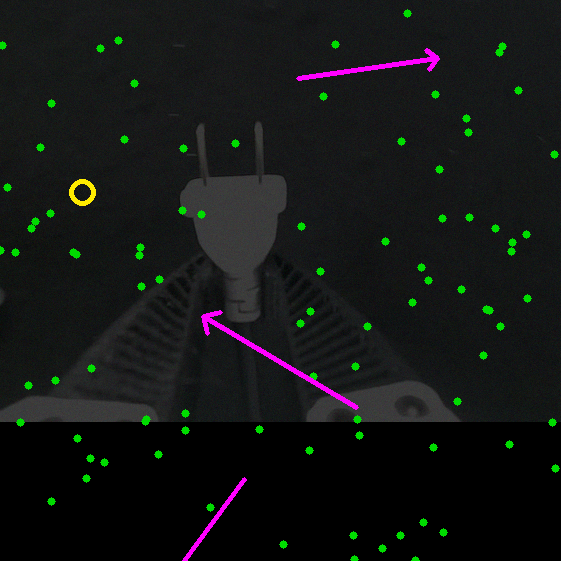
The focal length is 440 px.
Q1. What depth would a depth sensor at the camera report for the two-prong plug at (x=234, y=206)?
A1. 0.109m

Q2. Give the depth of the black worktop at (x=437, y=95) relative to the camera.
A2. 0.223m

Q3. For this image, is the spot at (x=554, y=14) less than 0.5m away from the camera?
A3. yes

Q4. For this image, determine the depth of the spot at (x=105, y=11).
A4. 0.229m

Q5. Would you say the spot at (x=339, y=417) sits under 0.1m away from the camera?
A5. yes

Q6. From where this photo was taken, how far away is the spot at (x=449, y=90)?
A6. 0.224m

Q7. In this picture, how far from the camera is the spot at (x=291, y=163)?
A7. 0.204m

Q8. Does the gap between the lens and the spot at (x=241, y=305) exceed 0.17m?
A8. no

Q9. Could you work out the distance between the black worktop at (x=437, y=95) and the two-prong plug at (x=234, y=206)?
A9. 0.155m

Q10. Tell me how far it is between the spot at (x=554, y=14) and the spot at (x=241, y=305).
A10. 0.246m

